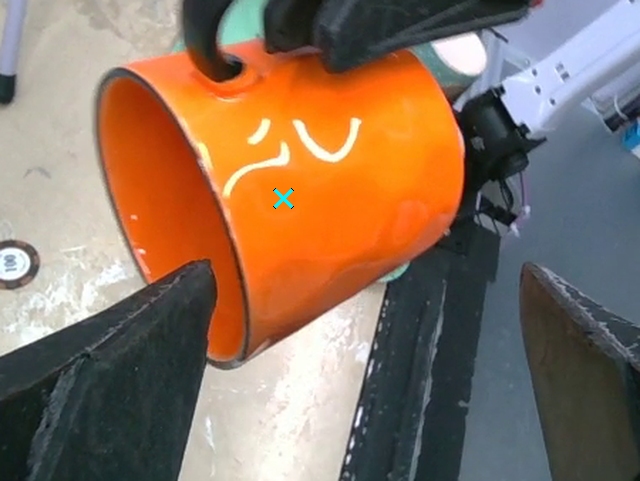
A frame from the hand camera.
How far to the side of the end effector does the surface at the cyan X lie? left: 2.1 centimetres
